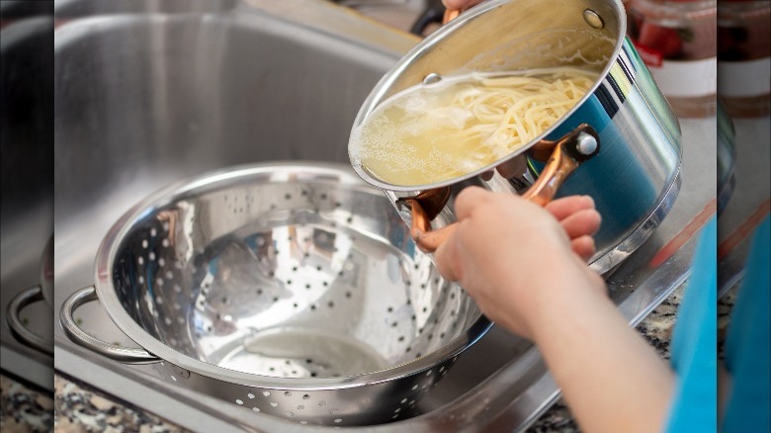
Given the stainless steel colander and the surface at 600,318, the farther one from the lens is the stainless steel colander.
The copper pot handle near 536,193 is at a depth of 73.1 centimeters.
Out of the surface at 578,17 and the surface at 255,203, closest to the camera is the surface at 578,17.
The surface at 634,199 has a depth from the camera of 81.6 centimeters.
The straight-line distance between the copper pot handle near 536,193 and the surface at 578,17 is 18.3 centimeters.
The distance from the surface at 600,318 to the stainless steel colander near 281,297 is 43.1 centimeters.
